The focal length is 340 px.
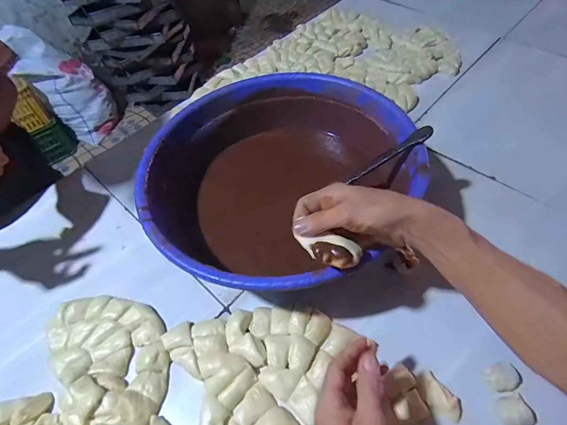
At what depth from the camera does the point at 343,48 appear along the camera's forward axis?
889 millimetres

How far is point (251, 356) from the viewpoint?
1.562 ft

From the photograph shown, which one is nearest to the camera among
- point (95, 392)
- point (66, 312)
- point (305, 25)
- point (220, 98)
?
point (95, 392)

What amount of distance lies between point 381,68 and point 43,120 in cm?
207.6

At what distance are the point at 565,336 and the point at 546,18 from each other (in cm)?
114.8

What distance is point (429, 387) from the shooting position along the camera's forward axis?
424 millimetres

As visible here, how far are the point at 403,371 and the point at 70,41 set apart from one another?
2.69 metres

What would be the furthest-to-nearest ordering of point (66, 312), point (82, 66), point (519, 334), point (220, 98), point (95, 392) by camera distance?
point (82, 66), point (220, 98), point (66, 312), point (95, 392), point (519, 334)

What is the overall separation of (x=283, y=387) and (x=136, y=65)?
219.9 centimetres

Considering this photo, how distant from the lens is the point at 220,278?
1.328 feet

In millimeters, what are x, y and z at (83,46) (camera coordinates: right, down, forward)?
(-1329, -1113, 2315)

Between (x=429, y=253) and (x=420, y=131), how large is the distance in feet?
0.73

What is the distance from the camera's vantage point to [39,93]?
201.3 centimetres

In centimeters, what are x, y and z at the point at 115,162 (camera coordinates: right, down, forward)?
(-37.1, -11.3, 77.5)

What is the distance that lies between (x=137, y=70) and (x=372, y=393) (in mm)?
2343

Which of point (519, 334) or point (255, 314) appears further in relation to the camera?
point (255, 314)

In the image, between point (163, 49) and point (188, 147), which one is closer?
point (188, 147)

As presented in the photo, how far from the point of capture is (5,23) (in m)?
1.93

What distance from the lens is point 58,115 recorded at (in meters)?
2.13

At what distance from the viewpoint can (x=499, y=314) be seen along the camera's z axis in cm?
30.5

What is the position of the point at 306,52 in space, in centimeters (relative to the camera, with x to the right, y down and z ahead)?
(6.3, -43.4, 90.2)

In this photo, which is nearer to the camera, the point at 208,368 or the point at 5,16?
the point at 208,368

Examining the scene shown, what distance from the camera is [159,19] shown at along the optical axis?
2.01m
